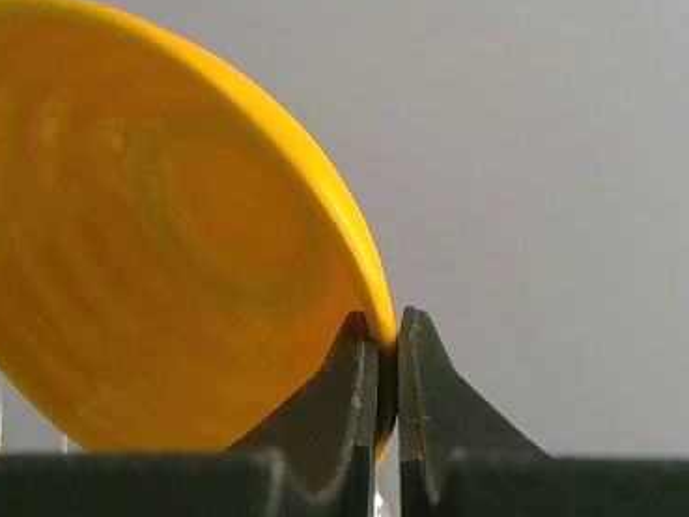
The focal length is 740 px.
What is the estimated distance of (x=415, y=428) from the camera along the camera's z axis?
0.286 feet

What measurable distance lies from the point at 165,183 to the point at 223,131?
26 mm

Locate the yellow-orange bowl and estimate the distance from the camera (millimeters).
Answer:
(135, 223), 187 millimeters

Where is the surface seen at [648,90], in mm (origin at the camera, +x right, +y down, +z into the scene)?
(223, -123, 518)

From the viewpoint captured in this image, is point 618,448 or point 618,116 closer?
point 618,116

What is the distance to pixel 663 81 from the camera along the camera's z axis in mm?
517

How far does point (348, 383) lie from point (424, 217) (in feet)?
1.44

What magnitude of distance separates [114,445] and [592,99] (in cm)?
43.8

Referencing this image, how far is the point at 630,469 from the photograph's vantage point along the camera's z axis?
0.03 m

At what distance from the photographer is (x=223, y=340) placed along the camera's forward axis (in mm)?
189

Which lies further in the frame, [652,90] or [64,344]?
[652,90]

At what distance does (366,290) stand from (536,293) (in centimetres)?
44.9

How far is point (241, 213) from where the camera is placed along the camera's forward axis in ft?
0.57

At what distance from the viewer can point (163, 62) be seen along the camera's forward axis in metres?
0.12

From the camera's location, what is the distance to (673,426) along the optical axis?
580 mm

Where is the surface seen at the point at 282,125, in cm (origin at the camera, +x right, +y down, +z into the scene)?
(-1.0, -2.3, 12.6)

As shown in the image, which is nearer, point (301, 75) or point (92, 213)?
point (92, 213)

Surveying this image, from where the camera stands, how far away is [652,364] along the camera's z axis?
568 millimetres
